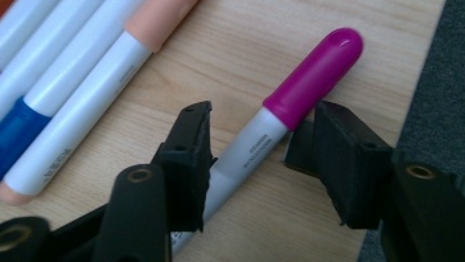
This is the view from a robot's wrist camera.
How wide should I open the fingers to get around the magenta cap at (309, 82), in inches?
0.6 inches.
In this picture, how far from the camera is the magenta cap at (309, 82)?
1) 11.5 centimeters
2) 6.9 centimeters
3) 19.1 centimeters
1)
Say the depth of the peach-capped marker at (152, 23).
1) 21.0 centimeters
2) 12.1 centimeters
2)
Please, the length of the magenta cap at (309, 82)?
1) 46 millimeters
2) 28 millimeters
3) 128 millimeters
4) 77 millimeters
1)
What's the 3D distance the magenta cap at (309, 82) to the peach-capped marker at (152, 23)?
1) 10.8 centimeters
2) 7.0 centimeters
2)
